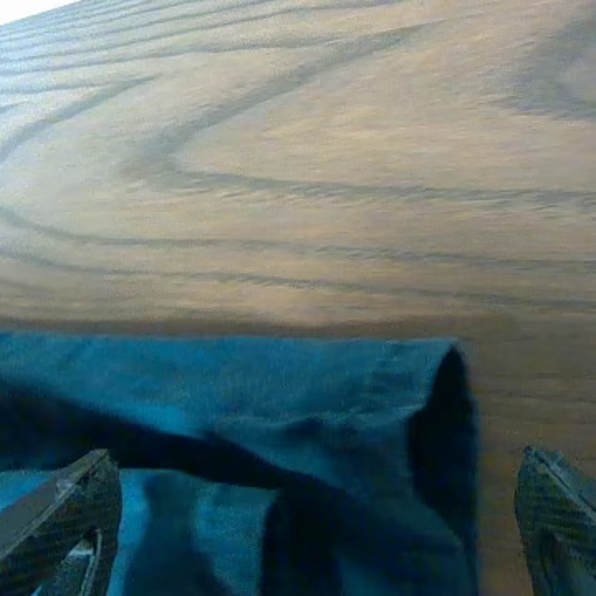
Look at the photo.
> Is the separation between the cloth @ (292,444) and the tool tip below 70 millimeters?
yep
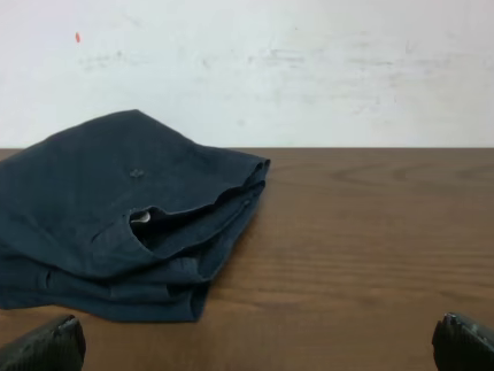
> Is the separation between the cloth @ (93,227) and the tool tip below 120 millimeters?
nope
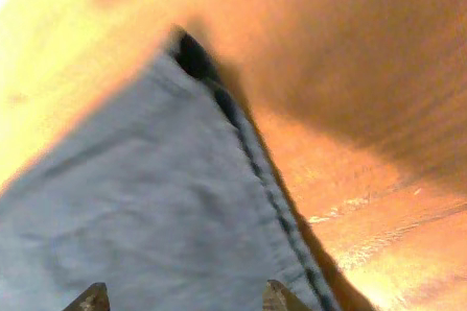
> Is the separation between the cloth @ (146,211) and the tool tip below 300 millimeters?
yep
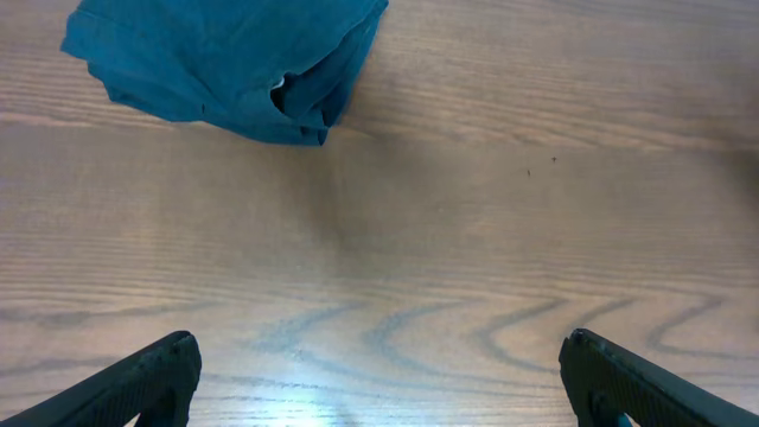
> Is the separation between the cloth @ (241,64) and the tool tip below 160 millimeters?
nope
